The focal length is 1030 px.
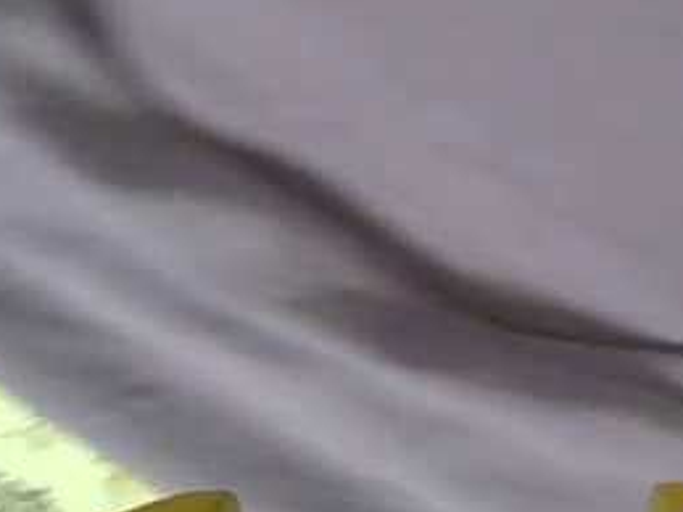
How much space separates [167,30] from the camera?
0.652ft

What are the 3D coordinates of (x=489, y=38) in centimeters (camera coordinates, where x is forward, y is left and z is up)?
(17.8, -2.6, 3.8)

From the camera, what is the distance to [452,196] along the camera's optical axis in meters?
0.19

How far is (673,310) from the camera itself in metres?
0.19

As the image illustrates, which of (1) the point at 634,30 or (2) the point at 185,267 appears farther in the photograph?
(2) the point at 185,267

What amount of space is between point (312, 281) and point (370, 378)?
0.02 metres

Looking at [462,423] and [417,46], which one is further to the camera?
[462,423]

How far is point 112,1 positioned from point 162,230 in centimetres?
4.8

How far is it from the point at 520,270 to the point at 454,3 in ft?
0.17

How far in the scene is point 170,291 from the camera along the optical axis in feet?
0.73

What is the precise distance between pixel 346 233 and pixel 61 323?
0.07m

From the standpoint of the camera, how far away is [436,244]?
0.20 metres

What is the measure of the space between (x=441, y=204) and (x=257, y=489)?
0.267 ft

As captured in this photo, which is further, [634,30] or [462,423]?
[462,423]

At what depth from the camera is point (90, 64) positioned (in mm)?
207

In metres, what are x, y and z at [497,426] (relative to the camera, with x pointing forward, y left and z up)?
(0.208, -0.031, -0.033)

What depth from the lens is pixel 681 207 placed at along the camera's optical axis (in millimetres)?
178

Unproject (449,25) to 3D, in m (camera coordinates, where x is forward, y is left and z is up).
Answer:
(0.180, -0.019, 0.041)

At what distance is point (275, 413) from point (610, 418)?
0.231 ft

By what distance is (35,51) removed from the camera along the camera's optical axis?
21.1 centimetres

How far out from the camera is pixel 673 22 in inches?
6.56
